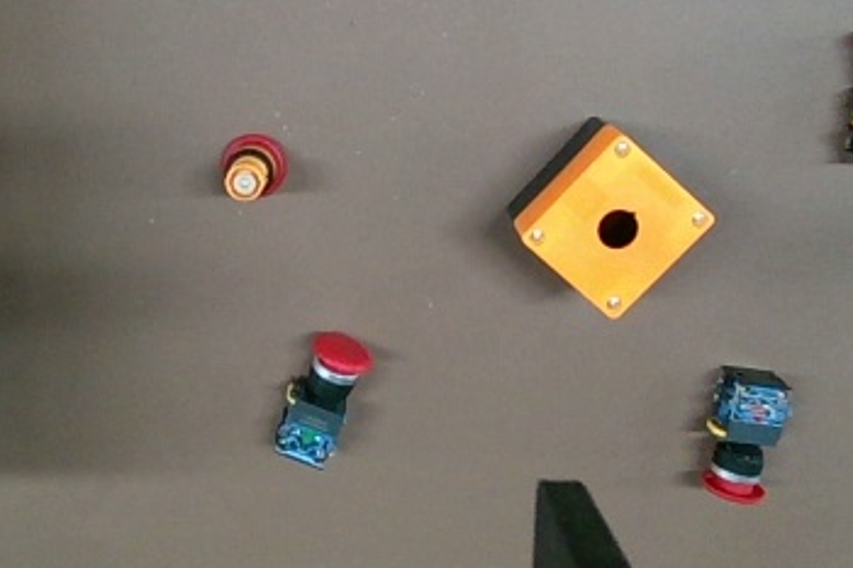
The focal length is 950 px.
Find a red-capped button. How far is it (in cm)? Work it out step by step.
Location: (337, 352)
Edge pixels: (313, 345), (370, 364)
Span in pixels = sqrt((370 - 313)^2 + (364 - 345)^2) = 60 px
Physical span: about 3.7 cm
Depth = focal length * physical span / span in pixels = 950 * 3.7 / 60 = 58.6 cm
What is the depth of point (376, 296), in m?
0.58
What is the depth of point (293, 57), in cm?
55.0
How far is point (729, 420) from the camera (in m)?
0.57
